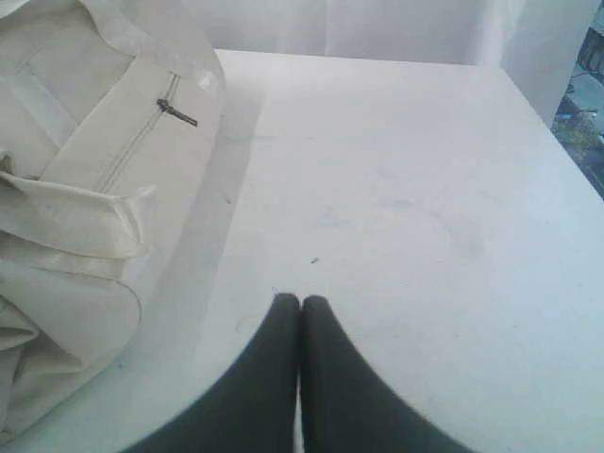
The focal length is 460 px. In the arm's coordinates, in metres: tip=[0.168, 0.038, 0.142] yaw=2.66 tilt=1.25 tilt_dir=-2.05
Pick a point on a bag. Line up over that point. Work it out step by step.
Bag: pixel (85, 179)
Spot straight below the gripper: below the picture
Gap right in the picture: about -0.132 m
Gap up in the picture: about 0.164 m
Picture right, in the arm's axes = (cos(yaw), sin(yaw)) = (cos(2.66), sin(2.66)) = (-0.886, 0.463)
Picture up, in the arm's axes = (-sin(yaw), cos(yaw)) = (-0.463, -0.886)
Move = gap right * picture right + gap up * picture up = -0.132 * (-0.886, 0.463) + 0.164 * (-0.463, -0.886) = (0.041, -0.206) m
New position = tip + move = (0.168, 0.038) + (0.041, -0.206) = (0.209, -0.168) m
Length of the move = sqrt(0.041^2 + (-0.206)^2) = 0.210 m
Lined up already (within 0.02 m)? 0.210 >= 0.02, so no
